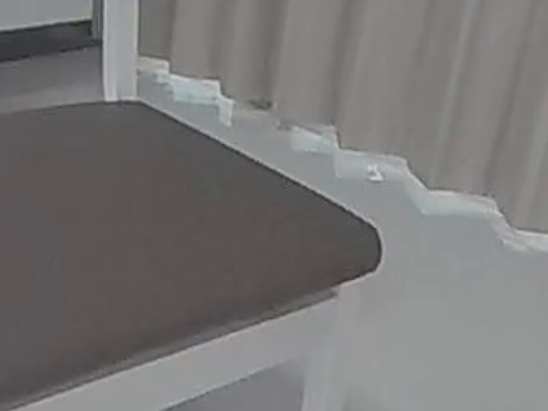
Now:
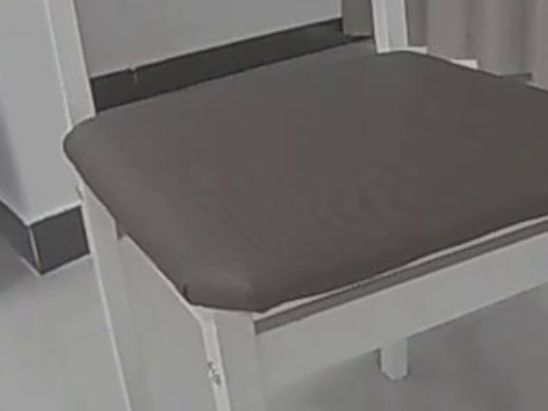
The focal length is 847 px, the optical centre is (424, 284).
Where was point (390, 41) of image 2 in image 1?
[116, 86]
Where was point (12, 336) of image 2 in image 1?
out of view
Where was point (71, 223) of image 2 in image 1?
out of view
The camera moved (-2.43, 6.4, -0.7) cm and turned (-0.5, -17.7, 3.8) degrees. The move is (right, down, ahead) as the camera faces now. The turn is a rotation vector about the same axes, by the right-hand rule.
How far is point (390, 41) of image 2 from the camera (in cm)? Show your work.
In image 1: (116, 86)
Lens distortion: too large to triangulate
Depth ≈ 87.4 cm
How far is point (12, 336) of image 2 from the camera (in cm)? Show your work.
In image 1: out of view, so can't triangulate
Depth ≈ 118.4 cm
